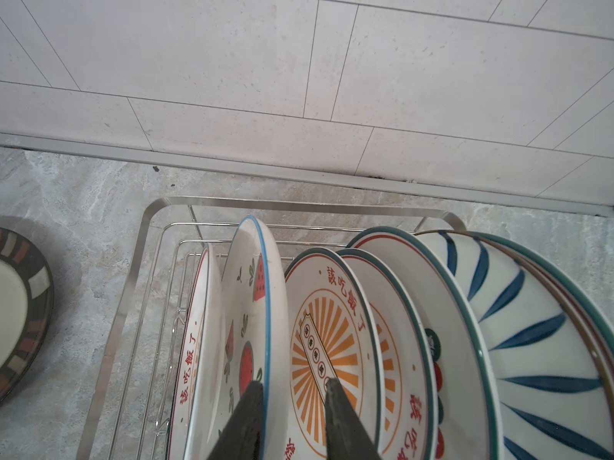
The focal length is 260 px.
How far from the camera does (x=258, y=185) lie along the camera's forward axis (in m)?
0.39

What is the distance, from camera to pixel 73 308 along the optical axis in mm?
277

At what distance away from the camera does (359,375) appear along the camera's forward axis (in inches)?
6.15

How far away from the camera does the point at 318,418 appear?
7.36 inches

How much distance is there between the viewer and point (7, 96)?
0.34 metres

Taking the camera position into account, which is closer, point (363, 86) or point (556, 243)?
point (363, 86)

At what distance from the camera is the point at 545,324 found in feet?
0.49

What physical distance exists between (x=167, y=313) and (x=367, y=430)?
0.26 m

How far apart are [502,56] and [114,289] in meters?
0.49

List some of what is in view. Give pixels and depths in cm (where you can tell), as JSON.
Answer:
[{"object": "tiled back wall", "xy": [292, 100], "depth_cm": 34.0}, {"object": "blue-striped plate", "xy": [523, 326], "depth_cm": 15.7}, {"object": "larger blue-rimmed watermelon plate", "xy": [248, 303]}]

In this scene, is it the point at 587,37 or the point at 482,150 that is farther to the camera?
the point at 482,150

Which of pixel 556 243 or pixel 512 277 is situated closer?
pixel 512 277

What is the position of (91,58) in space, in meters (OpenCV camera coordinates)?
(-0.255, -0.189, 0.298)

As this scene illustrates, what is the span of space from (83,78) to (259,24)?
0.781 feet

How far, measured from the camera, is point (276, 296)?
0.12 m

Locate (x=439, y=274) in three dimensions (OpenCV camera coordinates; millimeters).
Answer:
(70, 23, 143)

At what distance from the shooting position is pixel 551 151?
1.297 ft

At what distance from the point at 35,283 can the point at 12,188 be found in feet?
0.55
